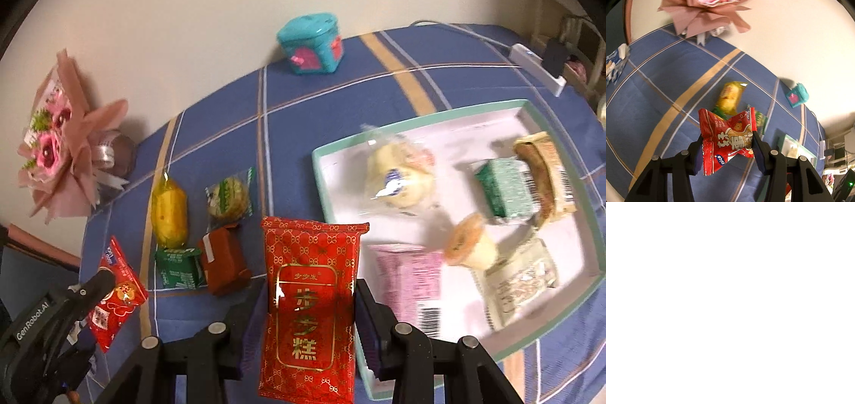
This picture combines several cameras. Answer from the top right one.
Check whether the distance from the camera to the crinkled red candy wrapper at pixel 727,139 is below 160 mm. Yes
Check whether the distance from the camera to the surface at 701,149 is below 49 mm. No
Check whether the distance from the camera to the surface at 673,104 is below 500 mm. Yes
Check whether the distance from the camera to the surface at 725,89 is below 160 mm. No
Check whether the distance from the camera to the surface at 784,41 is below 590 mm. Yes
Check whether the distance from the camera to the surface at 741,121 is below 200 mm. Yes
